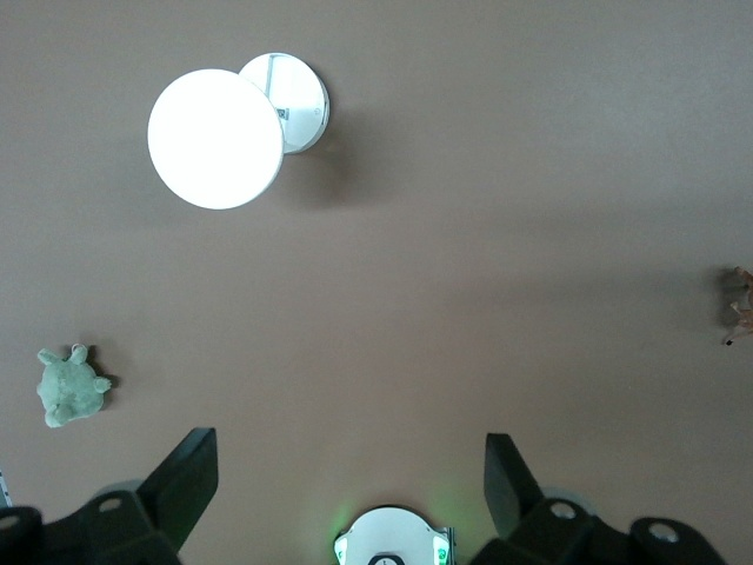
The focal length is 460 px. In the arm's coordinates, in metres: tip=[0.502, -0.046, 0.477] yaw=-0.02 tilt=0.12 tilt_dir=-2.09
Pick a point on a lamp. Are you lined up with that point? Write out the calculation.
Lamp: at (224, 126)
Spot straight below the gripper: (393, 264)
Gap right in the picture: about -0.137 m
Gap up in the picture: about 0.155 m
Picture right, in the arm's axes = (cos(yaw), sin(yaw)) = (cos(-0.02), sin(-0.02)) = (1.000, -0.020)
Picture up, in the arm's axes = (-sin(yaw), cos(yaw)) = (0.020, 1.000)
Move = gap right * picture right + gap up * picture up = -0.137 * (1.000, -0.020) + 0.155 * (0.020, 1.000) = (-0.134, 0.158) m
Target = tip + move = (0.502, -0.046) + (-0.134, 0.158) = (0.368, 0.112) m
Length of the move = sqrt((-0.134)^2 + 0.158^2) = 0.207 m
Lined up (within 0.02 m)? 0.207 >= 0.02, so no
